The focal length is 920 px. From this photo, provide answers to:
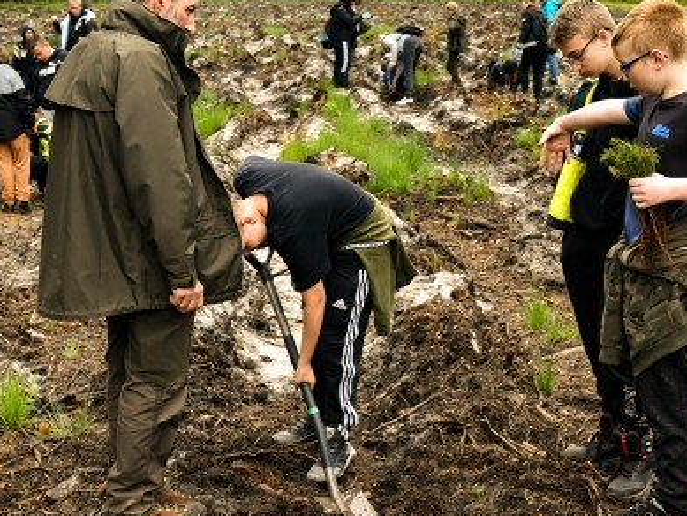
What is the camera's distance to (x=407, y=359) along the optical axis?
19.3 ft

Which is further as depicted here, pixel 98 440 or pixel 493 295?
pixel 493 295

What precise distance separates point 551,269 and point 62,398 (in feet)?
14.7

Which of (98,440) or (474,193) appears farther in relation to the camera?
(474,193)

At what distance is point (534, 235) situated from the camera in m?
8.98

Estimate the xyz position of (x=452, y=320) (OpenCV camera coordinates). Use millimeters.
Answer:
(743, 425, 6208)

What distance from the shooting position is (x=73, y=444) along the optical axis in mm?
4643

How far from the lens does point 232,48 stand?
26866mm

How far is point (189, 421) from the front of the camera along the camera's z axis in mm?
4912

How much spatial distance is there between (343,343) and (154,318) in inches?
40.9

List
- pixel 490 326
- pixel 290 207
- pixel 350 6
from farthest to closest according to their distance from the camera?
1. pixel 350 6
2. pixel 490 326
3. pixel 290 207

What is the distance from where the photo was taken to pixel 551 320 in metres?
6.51

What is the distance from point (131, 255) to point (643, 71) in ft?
6.42

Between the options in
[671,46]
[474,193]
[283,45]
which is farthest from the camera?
[283,45]

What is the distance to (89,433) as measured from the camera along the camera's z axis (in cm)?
474

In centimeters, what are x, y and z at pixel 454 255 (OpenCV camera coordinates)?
(105, -2, 860)

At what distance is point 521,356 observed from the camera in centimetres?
584

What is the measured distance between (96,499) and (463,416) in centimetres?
190

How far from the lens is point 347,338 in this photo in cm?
422

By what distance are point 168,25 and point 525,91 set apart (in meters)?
14.5

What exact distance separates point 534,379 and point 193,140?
2.81 m

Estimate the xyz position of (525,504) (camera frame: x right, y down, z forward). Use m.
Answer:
(0.77, 1.04, 3.87)

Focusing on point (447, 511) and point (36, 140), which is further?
point (36, 140)
